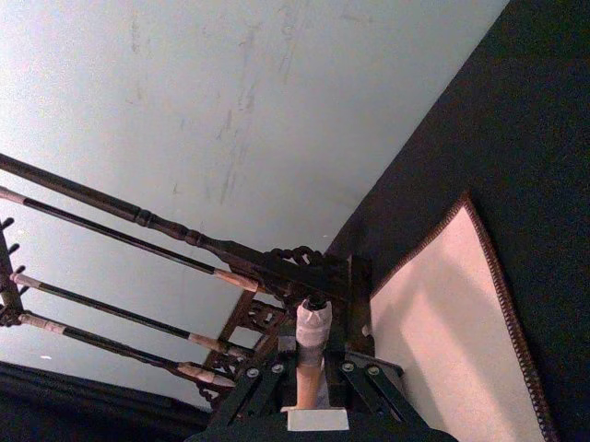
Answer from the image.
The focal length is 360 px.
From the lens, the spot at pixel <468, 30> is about 30.5 cm away.
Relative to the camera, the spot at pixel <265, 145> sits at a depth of 41.3 cm.
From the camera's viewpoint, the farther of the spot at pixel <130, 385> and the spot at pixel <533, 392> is the spot at pixel <130, 385>.
